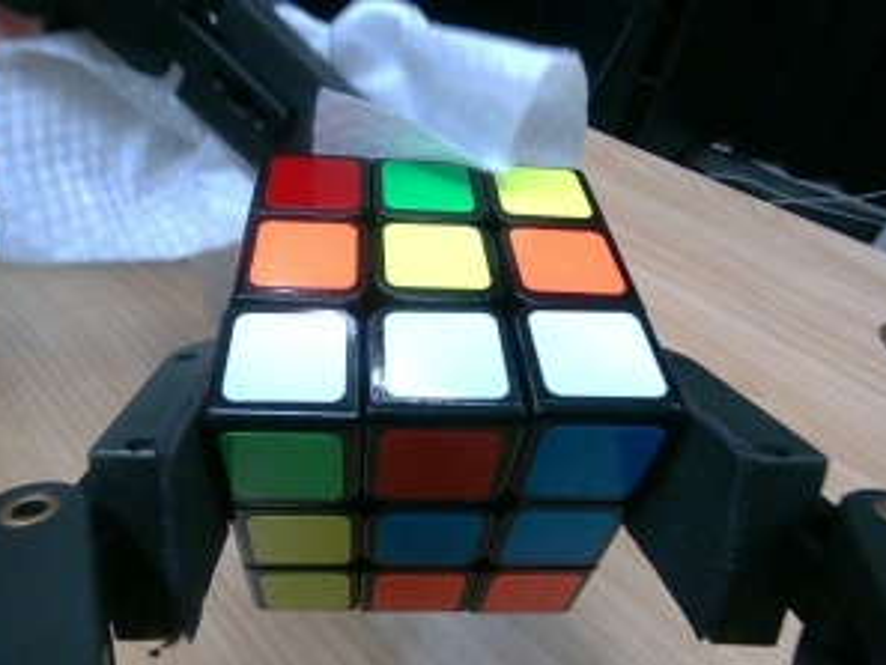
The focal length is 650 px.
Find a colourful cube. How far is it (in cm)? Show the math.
Location: (448, 410)
Opposite edges: (213, 381), (676, 388)
Span in pixels = sqrt((676 - 213)^2 + (388 - 381)^2) = 463 px
True span: about 5.5 cm
Depth = focal length * true span / span in pixels = 650 * 5.5 / 463 = 7.7 cm
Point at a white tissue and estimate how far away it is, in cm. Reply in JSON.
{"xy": [123, 186], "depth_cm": 12.6}
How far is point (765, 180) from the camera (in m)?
1.836
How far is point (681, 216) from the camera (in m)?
0.390
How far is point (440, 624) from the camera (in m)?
0.186
